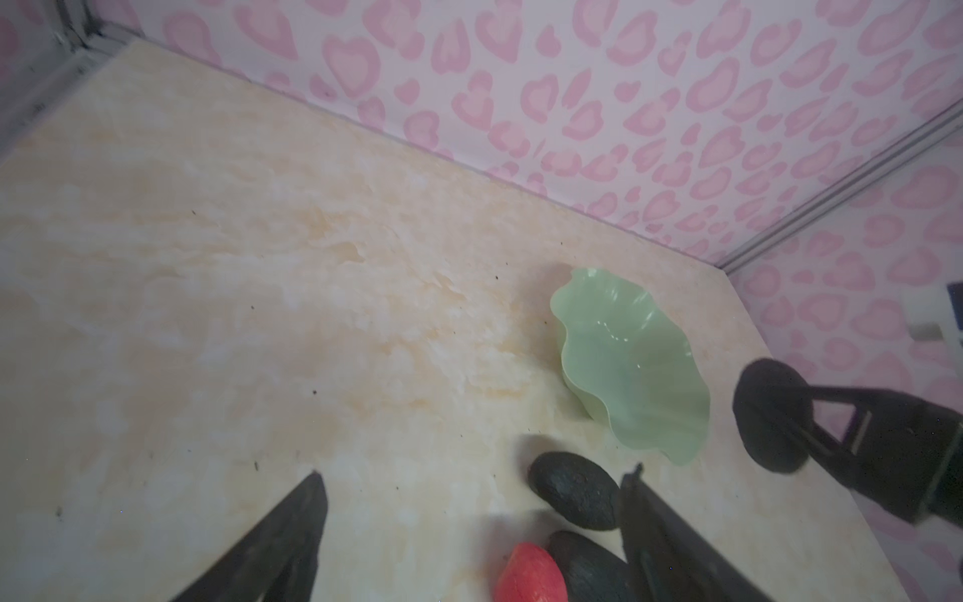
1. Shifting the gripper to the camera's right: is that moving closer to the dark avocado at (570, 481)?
yes
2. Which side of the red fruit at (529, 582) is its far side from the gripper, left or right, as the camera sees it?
right
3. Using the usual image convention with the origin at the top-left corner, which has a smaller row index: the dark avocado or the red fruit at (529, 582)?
the dark avocado
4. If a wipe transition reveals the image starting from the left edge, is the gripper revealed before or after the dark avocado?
before
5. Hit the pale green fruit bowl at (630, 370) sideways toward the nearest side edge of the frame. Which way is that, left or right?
right
